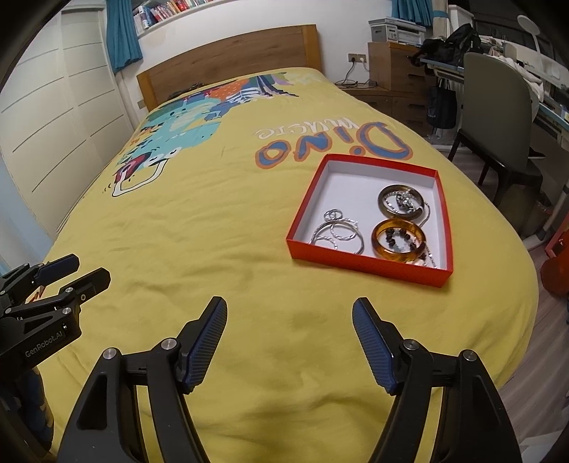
Q: depth from camera for the spot at x=265, y=133
A: Around 22.1 inches.
Q: Tell me how far it is between the spot at x=305, y=337 and the spot at x=265, y=133.
A: Around 21.5 inches, point to point.
Q: Which sits closer to the camera, the spot at x=394, y=230 or the spot at x=305, y=337, in this frame?
A: The nearer one is the spot at x=305, y=337.
